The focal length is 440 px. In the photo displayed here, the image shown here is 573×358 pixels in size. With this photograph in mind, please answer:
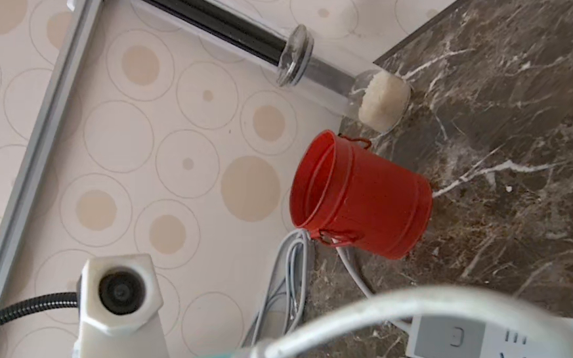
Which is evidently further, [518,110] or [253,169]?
[253,169]

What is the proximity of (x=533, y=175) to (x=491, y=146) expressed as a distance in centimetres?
6.0

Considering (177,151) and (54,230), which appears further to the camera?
(177,151)

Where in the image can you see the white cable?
[513,322]

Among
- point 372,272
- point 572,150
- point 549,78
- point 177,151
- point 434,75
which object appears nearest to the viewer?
point 572,150

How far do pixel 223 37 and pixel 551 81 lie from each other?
0.501 meters

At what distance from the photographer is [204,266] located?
2.291ft

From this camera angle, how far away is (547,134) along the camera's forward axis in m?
0.362

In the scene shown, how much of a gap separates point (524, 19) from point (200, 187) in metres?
0.473

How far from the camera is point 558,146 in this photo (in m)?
0.348

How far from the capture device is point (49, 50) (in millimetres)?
660

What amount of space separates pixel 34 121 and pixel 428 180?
0.546 metres

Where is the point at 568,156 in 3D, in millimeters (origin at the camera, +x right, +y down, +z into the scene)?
(200, -11, 337)

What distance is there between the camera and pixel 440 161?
0.468 meters

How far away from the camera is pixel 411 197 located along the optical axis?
0.446 metres

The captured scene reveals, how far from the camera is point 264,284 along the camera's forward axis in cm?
73.1

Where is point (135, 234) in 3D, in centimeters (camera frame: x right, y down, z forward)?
(-23.7, 8.2, 66.6)

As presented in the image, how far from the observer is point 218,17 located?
2.429 ft
